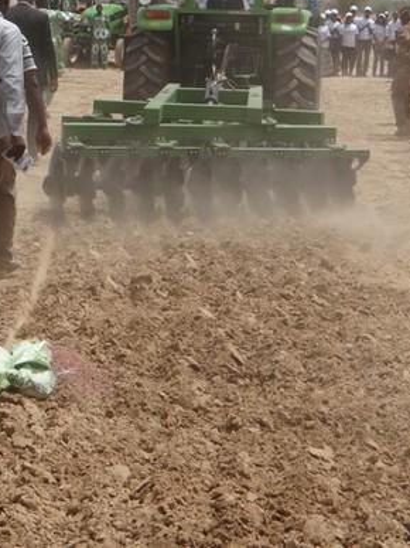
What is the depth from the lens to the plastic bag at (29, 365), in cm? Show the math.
Edges: (33, 338), (33, 397)
Real size across the line of sight ≈ 23.2 cm
Size in pixels = 397 - 338 = 59 px
Focal length ≈ 1330 px
Distance from the camera = focal length · real size / size in pixels = 1330 · 23.2 / 59 = 523.0 cm
